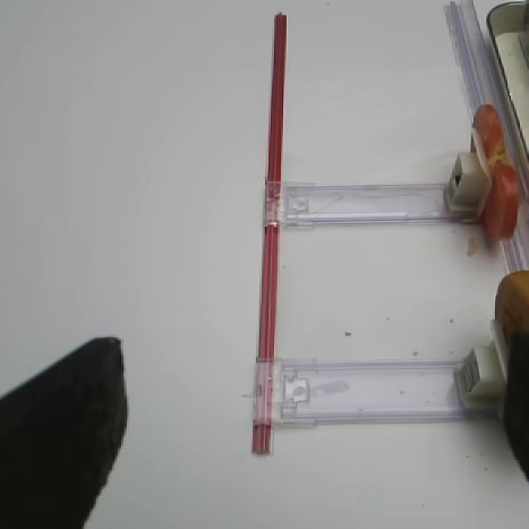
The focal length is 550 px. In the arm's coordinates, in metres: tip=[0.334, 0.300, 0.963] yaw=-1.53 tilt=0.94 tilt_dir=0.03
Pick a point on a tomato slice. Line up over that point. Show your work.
Tomato slice: at (498, 218)
Spot straight below the gripper: (307, 510)
Gap right in the picture ≈ 0.118 m
Gap up in the picture ≈ 0.156 m
Picture right, in the arm's axes = (cos(yaw), sin(yaw)) = (cos(-1.53), sin(-1.53)) = (0.041, -0.999)
Picture up, in the arm's axes = (-sin(yaw), cos(yaw)) = (0.999, 0.041)
Move = gap right × picture right + gap up × picture up = 0.118 × (0.041, -0.999) + 0.156 × (0.999, 0.041) = (0.161, -0.111) m
Goal = tip + move = (0.334, 0.300) + (0.161, -0.111) = (0.495, 0.189) m
Length of the move = √(0.161² + (-0.111)²) = 0.196 m
Lined up before moving (within 0.02 m)? 0.196 ≥ 0.02, so no
